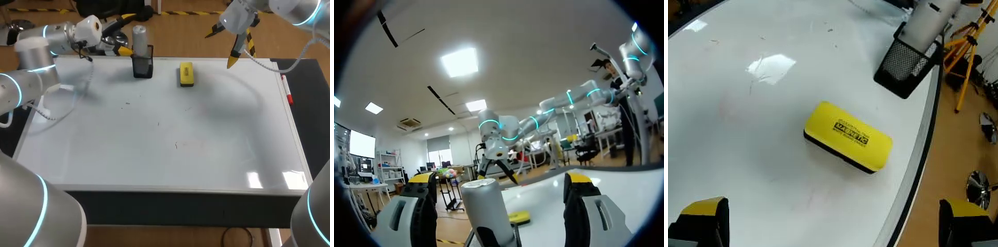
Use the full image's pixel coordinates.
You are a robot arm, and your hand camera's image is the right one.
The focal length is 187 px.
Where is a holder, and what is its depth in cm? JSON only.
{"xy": [906, 63], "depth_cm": 26.2}
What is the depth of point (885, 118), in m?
0.285
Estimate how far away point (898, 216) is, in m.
0.214
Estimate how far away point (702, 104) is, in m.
0.232
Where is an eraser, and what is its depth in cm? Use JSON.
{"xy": [846, 136], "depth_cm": 22.5}
